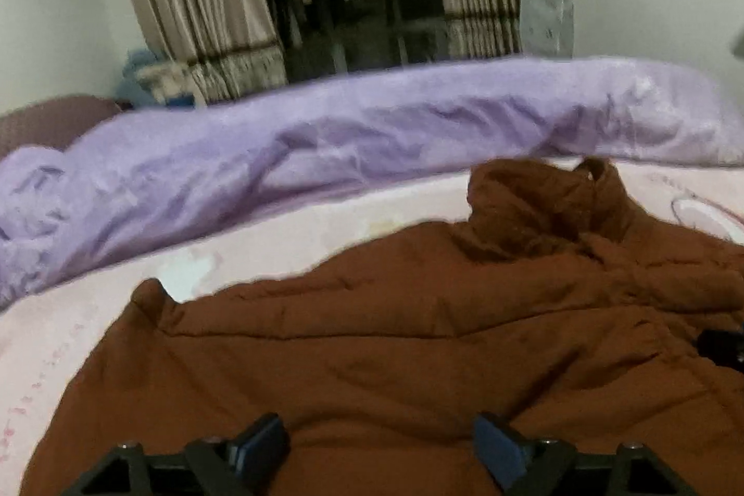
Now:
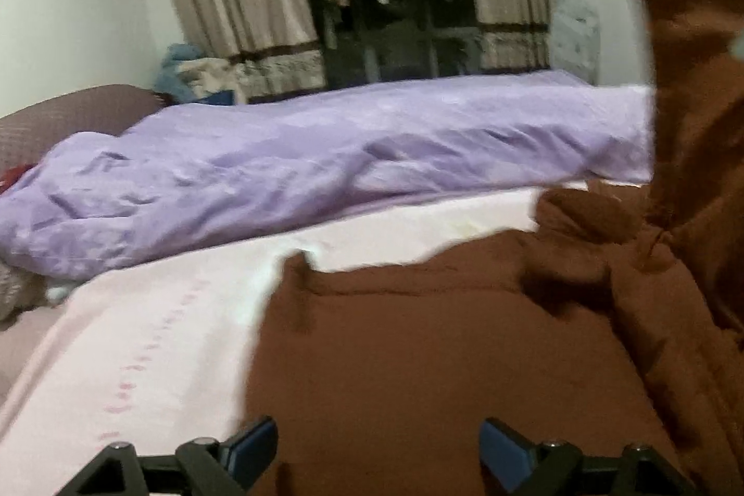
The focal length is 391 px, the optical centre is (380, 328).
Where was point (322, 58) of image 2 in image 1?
[282, 55]
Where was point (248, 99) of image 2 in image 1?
[207, 101]
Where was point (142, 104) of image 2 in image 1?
[96, 114]
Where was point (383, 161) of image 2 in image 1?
[299, 151]
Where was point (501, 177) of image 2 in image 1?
[439, 158]
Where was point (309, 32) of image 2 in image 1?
[269, 31]
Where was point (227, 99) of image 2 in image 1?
[187, 103]
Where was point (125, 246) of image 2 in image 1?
[41, 268]
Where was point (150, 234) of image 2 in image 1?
[60, 255]
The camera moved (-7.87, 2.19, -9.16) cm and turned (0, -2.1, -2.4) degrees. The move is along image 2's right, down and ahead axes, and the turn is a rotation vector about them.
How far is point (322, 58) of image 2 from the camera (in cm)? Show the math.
Same point in image 1: (282, 55)
Lens distortion: too large to triangulate
Depth by eye ≈ 193.0 cm
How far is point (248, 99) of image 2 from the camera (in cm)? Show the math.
Same point in image 1: (207, 101)
Lens distortion: too large to triangulate
Depth by eye ≈ 192.3 cm
